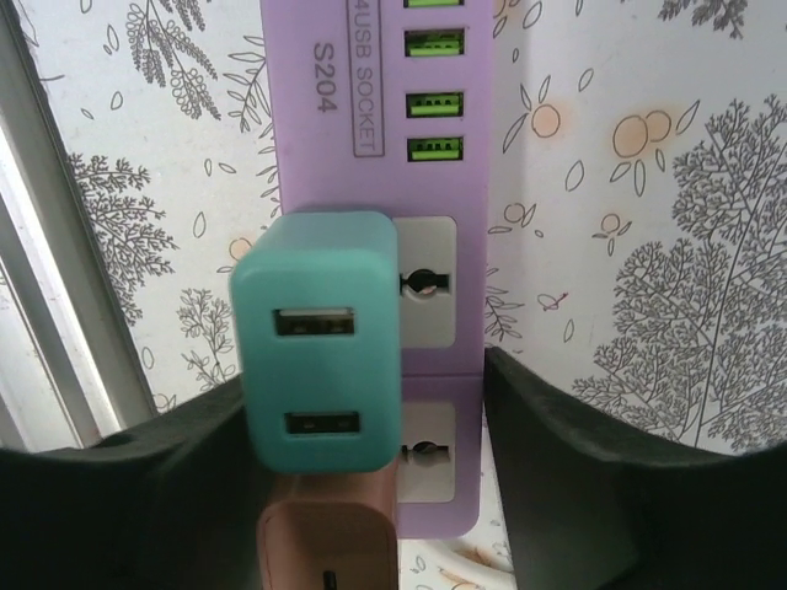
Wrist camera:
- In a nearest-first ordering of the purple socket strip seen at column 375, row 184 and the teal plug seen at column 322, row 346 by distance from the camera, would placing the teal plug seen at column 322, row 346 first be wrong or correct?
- Correct
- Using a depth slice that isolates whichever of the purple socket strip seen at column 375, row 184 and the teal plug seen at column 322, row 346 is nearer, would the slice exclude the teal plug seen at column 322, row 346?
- No
